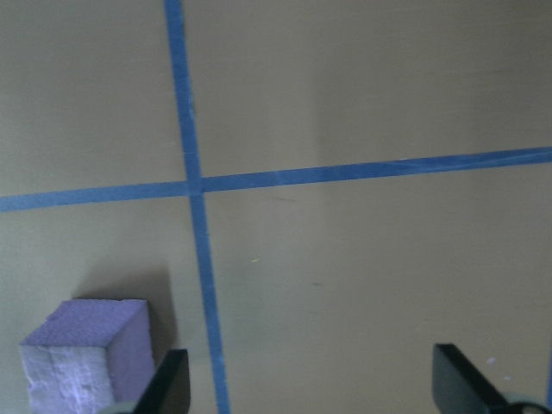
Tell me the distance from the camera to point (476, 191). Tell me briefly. Estimated at 24 centimetres.
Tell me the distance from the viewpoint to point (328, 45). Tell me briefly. Around 22 centimetres.
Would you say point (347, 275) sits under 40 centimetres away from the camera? Yes.
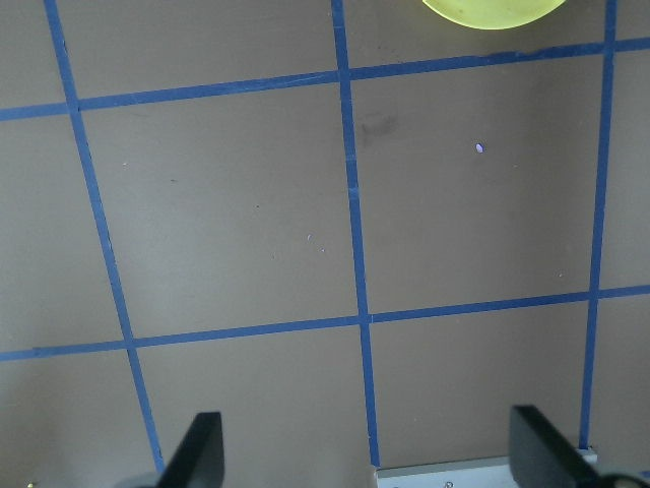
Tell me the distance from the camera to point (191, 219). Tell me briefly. Estimated at 45 centimetres.
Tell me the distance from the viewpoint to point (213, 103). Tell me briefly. Around 42 centimetres.
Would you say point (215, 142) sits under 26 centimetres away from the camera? No.
